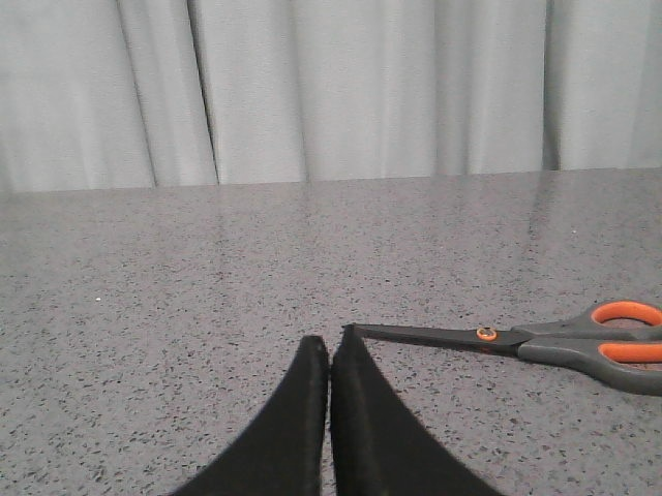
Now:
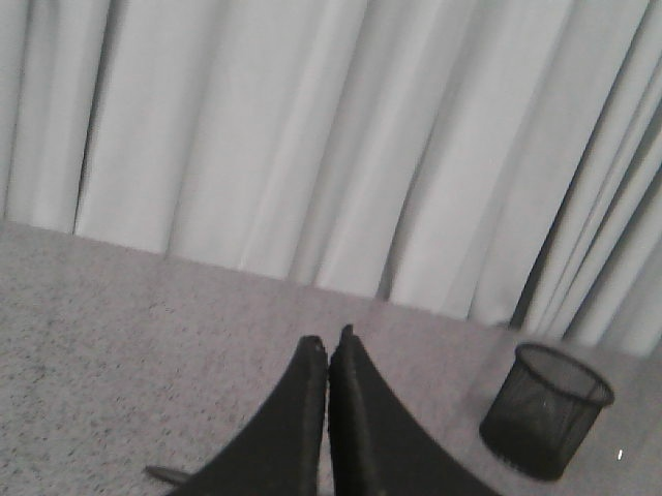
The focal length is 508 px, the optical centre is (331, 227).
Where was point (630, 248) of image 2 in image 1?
out of view
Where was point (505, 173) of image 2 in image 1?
out of view
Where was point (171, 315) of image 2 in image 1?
[328, 221]
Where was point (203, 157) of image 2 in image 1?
[313, 71]
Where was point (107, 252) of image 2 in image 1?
[252, 191]
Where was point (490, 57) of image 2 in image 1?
out of view
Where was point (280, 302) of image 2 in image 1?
[436, 192]
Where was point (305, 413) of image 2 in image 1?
on the gripper
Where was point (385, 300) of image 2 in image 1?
[555, 170]
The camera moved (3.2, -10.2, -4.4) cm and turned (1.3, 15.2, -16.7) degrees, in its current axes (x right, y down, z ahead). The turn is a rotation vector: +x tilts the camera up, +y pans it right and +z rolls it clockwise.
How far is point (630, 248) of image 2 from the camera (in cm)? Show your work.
Same point in image 1: out of view, so can't triangulate
Depth: about 81.0 cm
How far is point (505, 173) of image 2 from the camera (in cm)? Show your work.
Same point in image 1: out of view, so can't triangulate
Depth: about 67.6 cm
